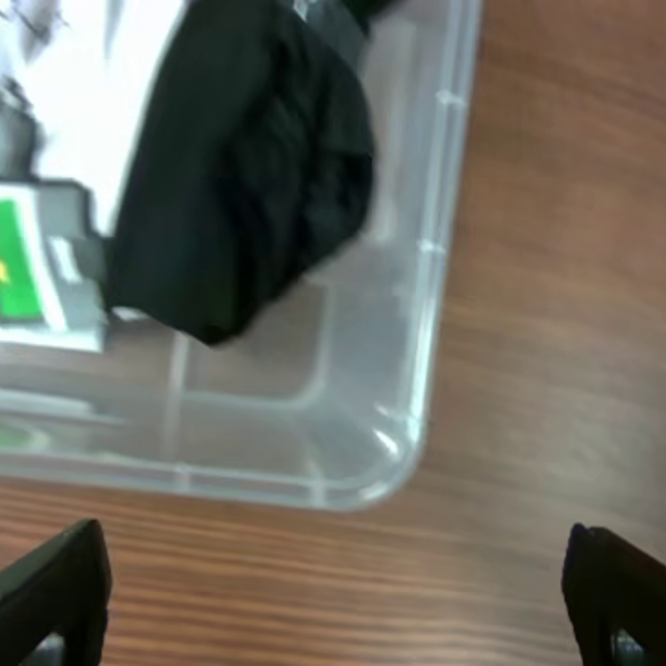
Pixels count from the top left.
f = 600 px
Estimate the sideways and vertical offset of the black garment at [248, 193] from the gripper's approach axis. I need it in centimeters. Left: 3 cm / up: 3 cm.
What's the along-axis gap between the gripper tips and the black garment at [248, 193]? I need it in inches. About 5 in.
